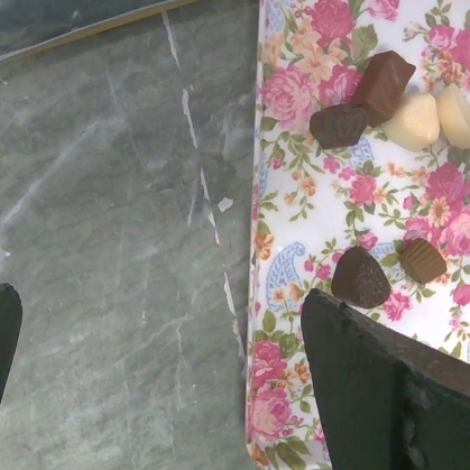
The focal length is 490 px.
(1) Going from the tan ridged cup at pixel (422,259) to the dark block at pixel (383,83), what are the camera-frame left/right, up/down and forward/back distances? Measure in mm.
Solution: left: 30, up: 95 and back: 19
(2) Is the tan ridged cup under 37 millimetres across?
Solution: Yes.
(3) where is the tan ridged cup at pixel (422,259) relative to the dark heart at pixel (360,278) in camera left/right, up/down, forward/back terms? Measure in mm.
Solution: right: 38, up: 10 and forward: 7
